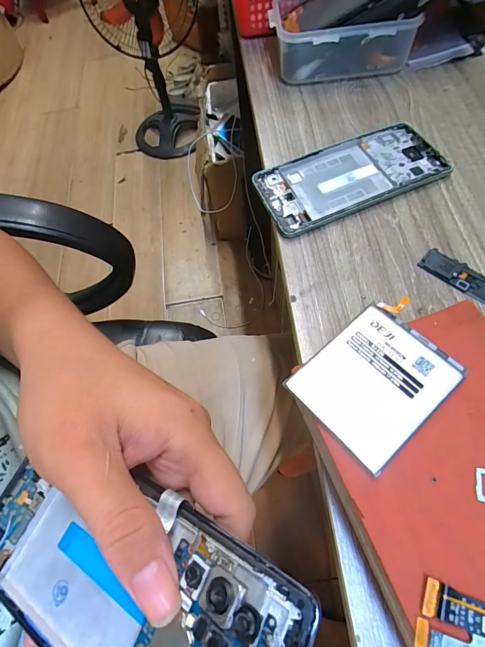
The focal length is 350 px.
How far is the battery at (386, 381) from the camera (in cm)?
18.3
